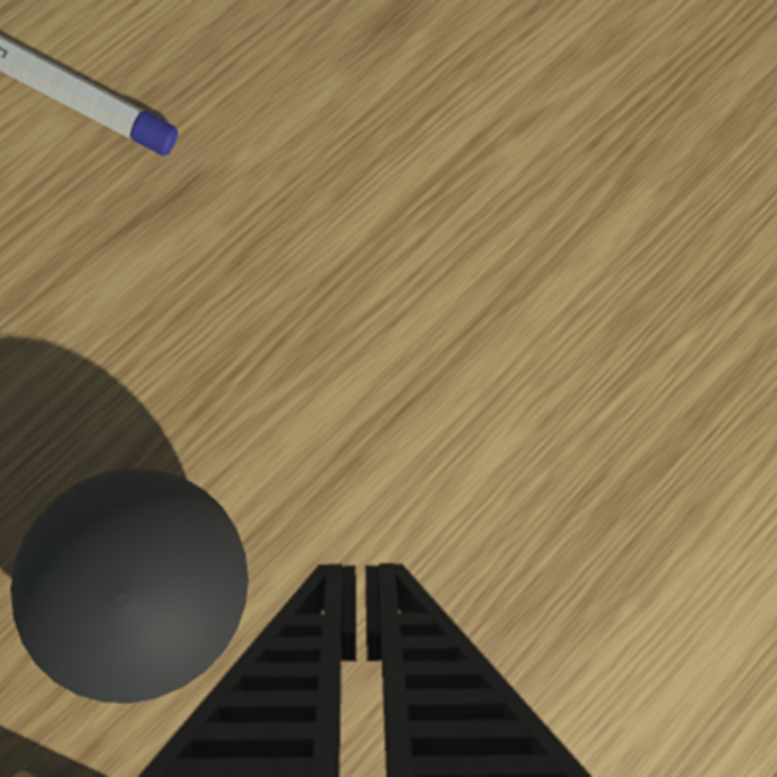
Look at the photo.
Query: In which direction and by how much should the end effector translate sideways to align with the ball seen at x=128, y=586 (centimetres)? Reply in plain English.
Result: Centering the tool tip on the ball seen at x=128, y=586 calls for a sideways translation of 5.0 cm to the left.
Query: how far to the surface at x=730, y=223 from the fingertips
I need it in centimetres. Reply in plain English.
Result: From the fingertips, the distance to the surface at x=730, y=223 comes to 22.4 cm.
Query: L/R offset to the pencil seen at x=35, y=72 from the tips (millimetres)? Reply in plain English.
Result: Measured left/right from the fingertips, the pencil seen at x=35, y=72 sits 90 mm to the left.
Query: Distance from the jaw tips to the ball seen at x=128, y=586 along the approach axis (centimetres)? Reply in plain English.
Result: For the fingertips to be even with the ball seen at x=128, y=586, the arm must advance 5.6 cm.
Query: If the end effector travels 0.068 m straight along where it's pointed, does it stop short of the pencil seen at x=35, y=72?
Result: Yes
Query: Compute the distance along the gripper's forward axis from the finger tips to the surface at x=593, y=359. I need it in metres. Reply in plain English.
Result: In the pointing direction, the distance still to close between the jaws and the surface at x=593, y=359 is 0.155 m.
